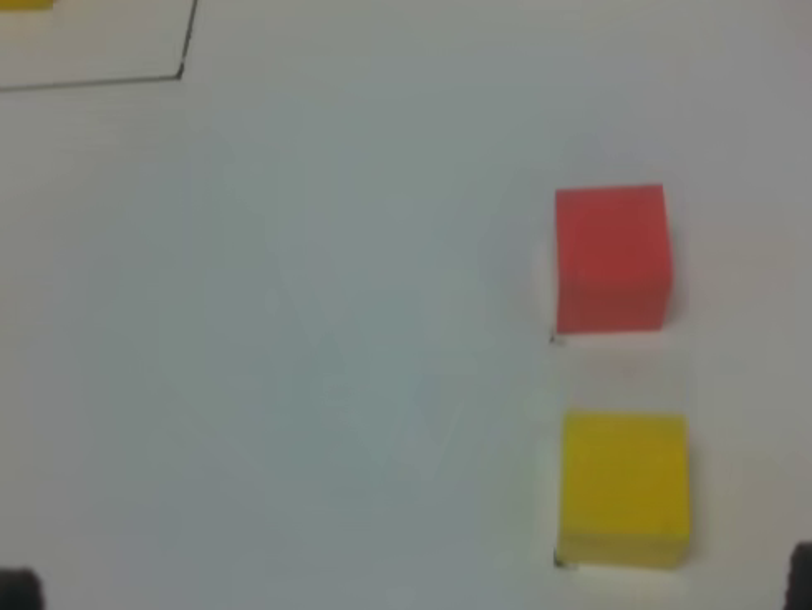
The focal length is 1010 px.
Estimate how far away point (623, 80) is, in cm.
45.5
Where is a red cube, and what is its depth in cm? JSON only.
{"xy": [612, 256], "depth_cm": 36.6}
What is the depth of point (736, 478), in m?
0.362
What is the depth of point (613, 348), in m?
0.393
